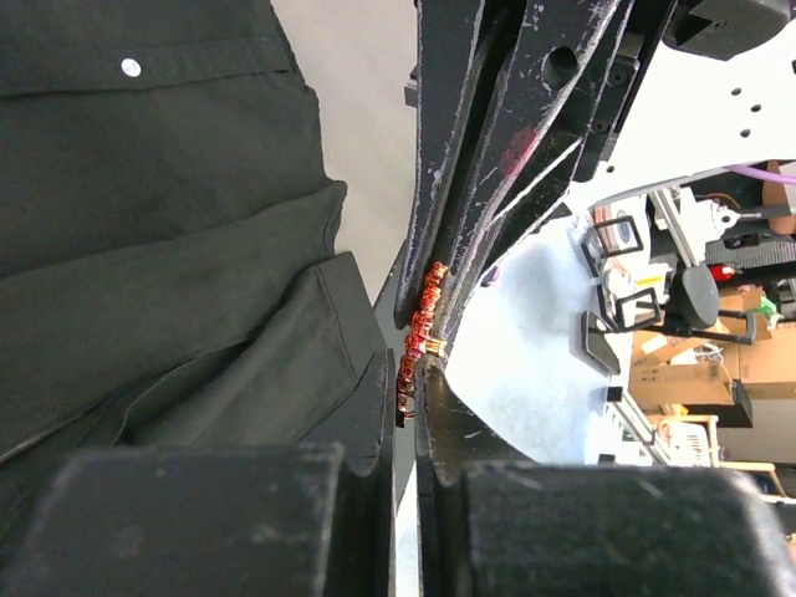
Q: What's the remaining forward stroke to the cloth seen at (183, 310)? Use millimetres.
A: 124
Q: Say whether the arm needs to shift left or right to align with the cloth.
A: left
